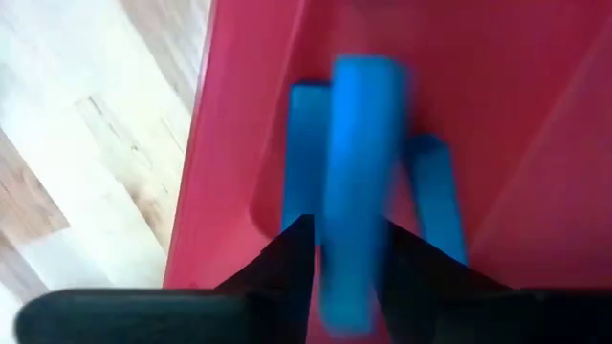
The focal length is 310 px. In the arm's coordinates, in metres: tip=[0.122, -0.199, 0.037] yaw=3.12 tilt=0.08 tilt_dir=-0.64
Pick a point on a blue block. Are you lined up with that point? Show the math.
Blue block: pixel (356, 182)
Where the gripper would land: (337, 228)
Gap right in the image ≈ 0.003 m
Gap up in the image ≈ 0.025 m
Image right, in the arm's axes = (cos(yaw), sin(yaw)) = (cos(3.12), sin(3.12)) = (-1.000, 0.022)
Image up, in the arm's axes = (-sin(yaw), cos(yaw)) = (-0.022, -1.000)
Move = gap right × image right + gap up × image up = 0.003 × (-1.000, 0.022) + 0.025 × (-0.022, -1.000) = (-0.004, -0.025) m
Target = tip + move = (0.122, -0.199) + (-0.004, -0.025) = (0.118, -0.224) m
Distance to move = √((-0.004)² + (-0.025)²) = 0.025 m
Lined up (within 0.02 m)? 0.025 ≥ 0.02, so no
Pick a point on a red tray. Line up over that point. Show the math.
Red tray: pixel (535, 86)
Where the gripper would land: (337, 228)
Gap right in the image ≈ 0.079 m
Gap up in the image ≈ 0.048 m
Image right, in the arm's axes = (cos(yaw), sin(yaw)) = (cos(3.12), sin(3.12)) = (-1.000, 0.022)
Image up, in the arm's axes = (-sin(yaw), cos(yaw)) = (-0.022, -1.000)
Move = gap right × image right + gap up × image up = 0.079 × (-1.000, 0.022) + 0.048 × (-0.022, -1.000) = (-0.080, -0.046) m
Target = tip + move = (0.122, -0.199) + (-0.080, -0.046) = (0.042, -0.245) m
Distance to move = √((-0.080)² + (-0.046)²) = 0.092 m
Lined up before moving (within 0.02 m)? 0.092 ≥ 0.02, so no
